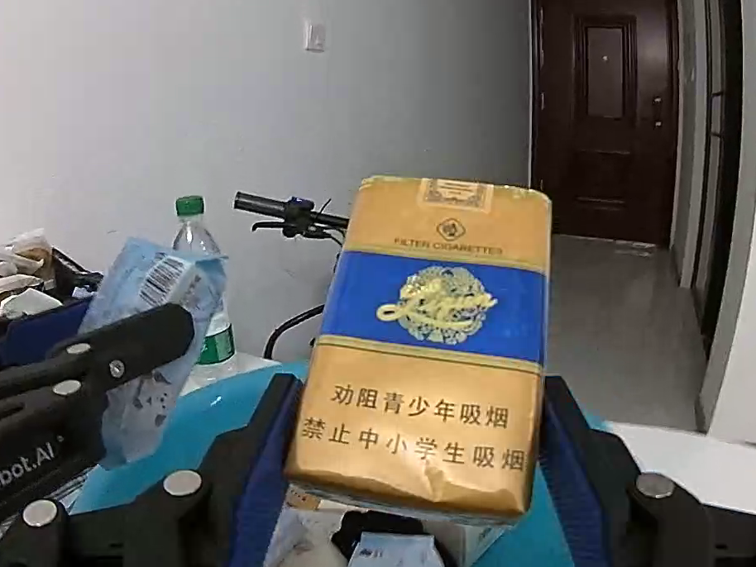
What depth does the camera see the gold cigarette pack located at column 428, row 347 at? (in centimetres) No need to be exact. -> 11 cm
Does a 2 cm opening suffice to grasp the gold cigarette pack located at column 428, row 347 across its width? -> no
